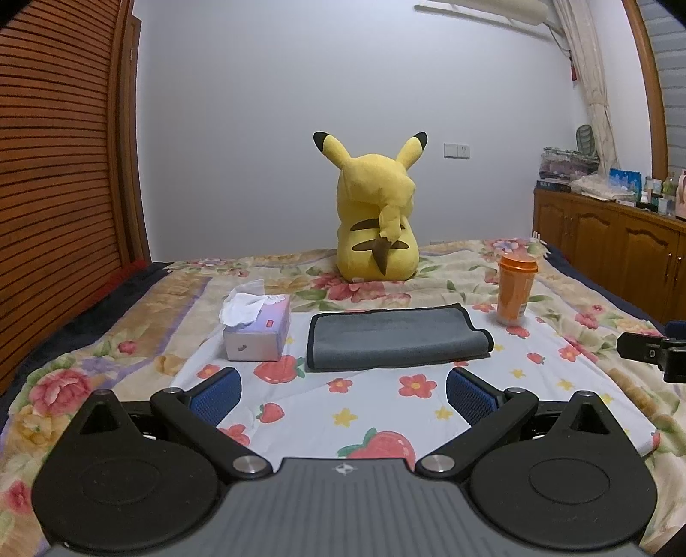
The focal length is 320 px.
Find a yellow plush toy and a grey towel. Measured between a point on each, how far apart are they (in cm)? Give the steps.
Yellow plush toy: pixel (377, 214), depth ~ 83.6 cm
Grey towel: pixel (397, 339), depth ~ 53.1 cm
Gap in the image plane ~ 29.1 cm
Depth gap = 83.6 - 53.1 = 30.5 cm
Straight-line distance = sqrt(gap in the image plane**2 + depth gap**2) = sqrt(29.1**2 + 30.5**2) = 42.2 cm
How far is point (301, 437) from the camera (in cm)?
34.4
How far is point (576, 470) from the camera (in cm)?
4.7
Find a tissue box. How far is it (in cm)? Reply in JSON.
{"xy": [257, 330], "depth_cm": 48.4}
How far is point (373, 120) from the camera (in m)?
1.627
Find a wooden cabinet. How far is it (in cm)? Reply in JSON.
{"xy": [618, 240], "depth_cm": 111.0}
